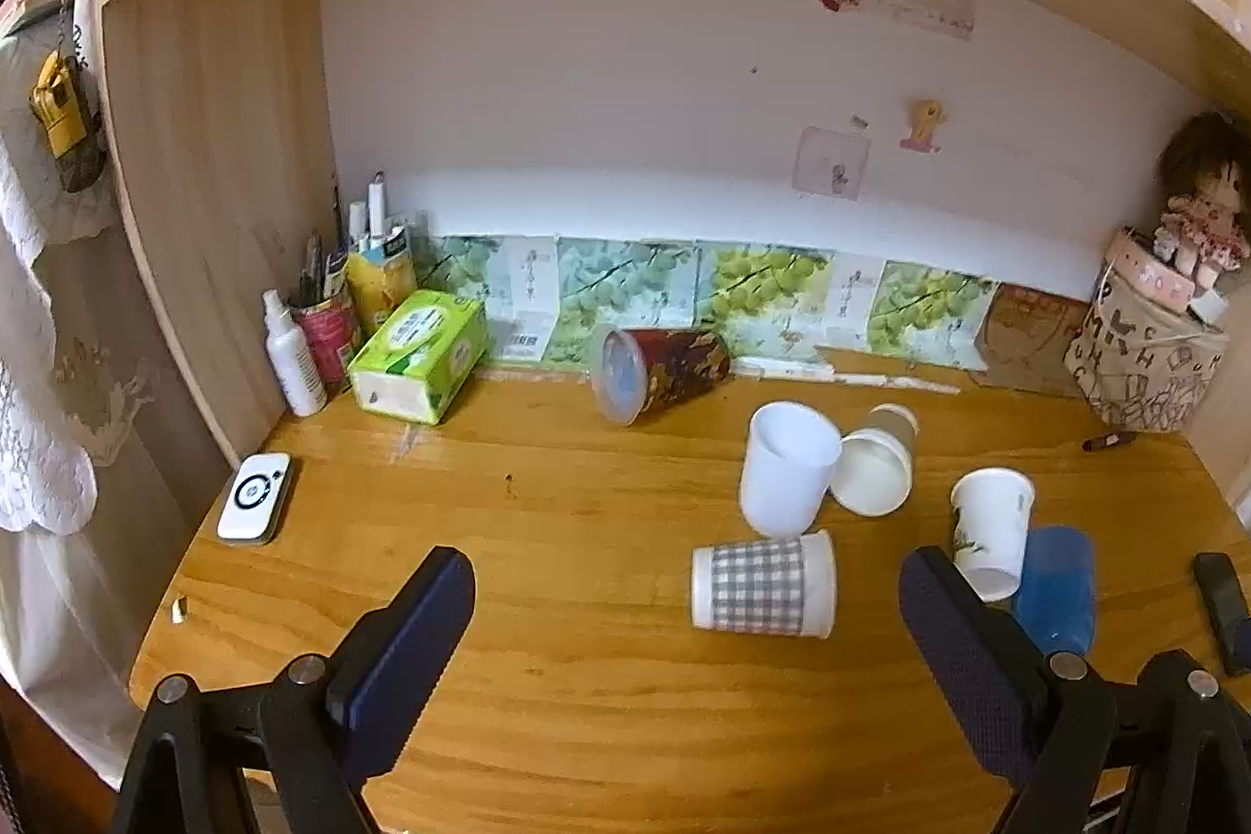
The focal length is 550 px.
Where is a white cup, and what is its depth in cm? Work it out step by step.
Position in the image: (790, 494)
Opposite edges: (744, 463), (830, 477)
Size in the image = sqrt((830 - 744)**2 + (477 - 463)**2) = 87 px
True size ~ 5.9 cm
Depth = focal length * true size / size in the image = 550 * 5.9 / 87 = 37.3 cm
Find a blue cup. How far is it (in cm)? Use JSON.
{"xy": [1057, 578], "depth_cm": 30.9}
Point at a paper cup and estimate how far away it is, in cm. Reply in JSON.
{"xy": [874, 465], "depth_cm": 40.0}
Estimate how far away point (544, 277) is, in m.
0.58
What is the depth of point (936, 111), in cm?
44.7
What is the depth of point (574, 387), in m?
0.51
